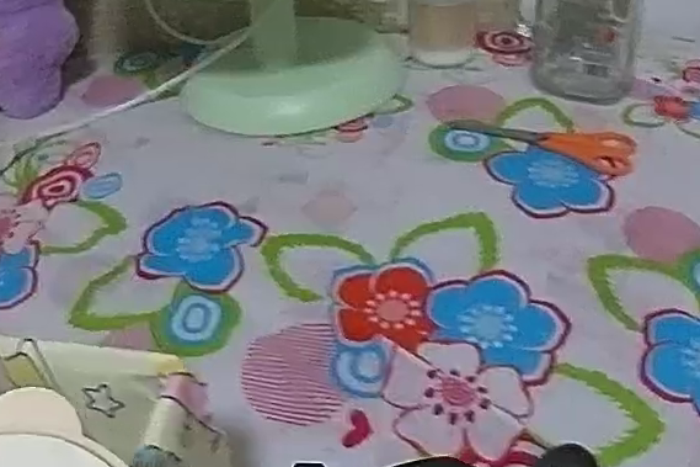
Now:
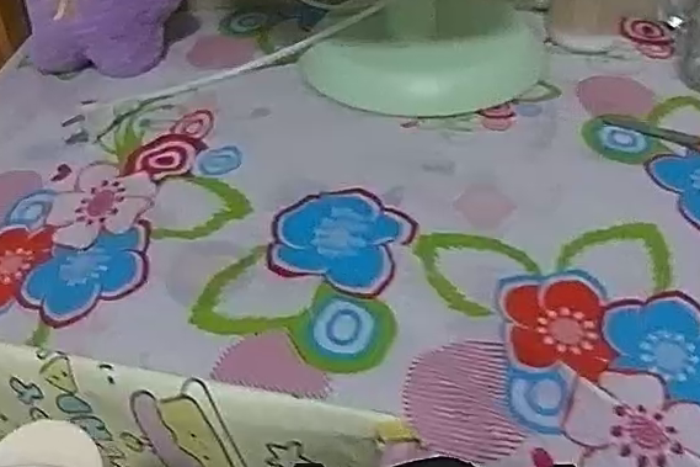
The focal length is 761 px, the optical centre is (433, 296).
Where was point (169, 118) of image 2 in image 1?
[62, 152]
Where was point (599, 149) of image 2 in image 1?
[442, 151]
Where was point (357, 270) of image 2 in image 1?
[211, 270]
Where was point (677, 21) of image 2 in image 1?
[525, 29]
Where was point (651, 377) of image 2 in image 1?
[468, 345]
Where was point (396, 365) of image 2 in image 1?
[238, 347]
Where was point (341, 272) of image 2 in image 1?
[197, 273]
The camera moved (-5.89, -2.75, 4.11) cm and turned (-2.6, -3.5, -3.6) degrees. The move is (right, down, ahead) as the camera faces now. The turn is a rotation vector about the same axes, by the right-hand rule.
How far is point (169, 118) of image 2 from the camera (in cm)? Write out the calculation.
In image 1: (62, 152)
Lens distortion: too large to triangulate
Depth ≈ 48.1 cm
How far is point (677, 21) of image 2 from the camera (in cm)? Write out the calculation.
In image 1: (525, 29)
Lens distortion: too large to triangulate
Depth ≈ 59.3 cm
